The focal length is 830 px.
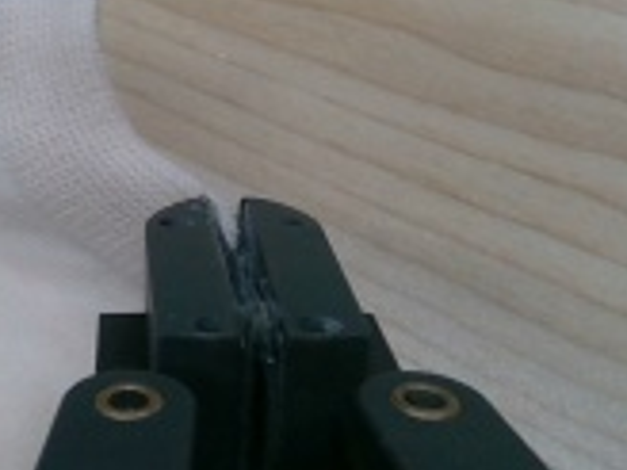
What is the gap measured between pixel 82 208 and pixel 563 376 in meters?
0.074

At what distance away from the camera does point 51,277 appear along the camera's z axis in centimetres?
12.2

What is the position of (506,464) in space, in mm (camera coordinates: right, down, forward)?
(14, 17, 67)

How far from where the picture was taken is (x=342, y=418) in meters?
0.078

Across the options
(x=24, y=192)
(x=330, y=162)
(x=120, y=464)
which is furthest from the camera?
(x=330, y=162)

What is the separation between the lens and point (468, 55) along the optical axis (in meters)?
0.159

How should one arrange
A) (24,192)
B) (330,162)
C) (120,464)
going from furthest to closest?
1. (330,162)
2. (24,192)
3. (120,464)

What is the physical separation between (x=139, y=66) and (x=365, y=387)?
10.7 cm

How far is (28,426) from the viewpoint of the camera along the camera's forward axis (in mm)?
107

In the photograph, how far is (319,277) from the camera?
86 mm

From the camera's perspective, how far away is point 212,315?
7.8cm

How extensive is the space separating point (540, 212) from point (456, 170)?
1.5 cm

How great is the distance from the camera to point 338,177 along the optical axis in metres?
0.147

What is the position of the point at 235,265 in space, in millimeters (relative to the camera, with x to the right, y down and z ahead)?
(-9, 3, 93)

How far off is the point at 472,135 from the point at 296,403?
85 mm

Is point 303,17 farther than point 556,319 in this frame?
Yes

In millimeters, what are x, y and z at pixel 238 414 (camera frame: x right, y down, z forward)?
(-7, 17, 77)

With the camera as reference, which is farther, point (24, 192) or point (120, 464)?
point (24, 192)

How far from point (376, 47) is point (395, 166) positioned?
2.7 cm

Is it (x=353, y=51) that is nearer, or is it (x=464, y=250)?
(x=464, y=250)

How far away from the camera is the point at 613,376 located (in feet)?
0.421

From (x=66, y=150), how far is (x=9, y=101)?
14mm

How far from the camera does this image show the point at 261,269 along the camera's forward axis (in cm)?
8.8
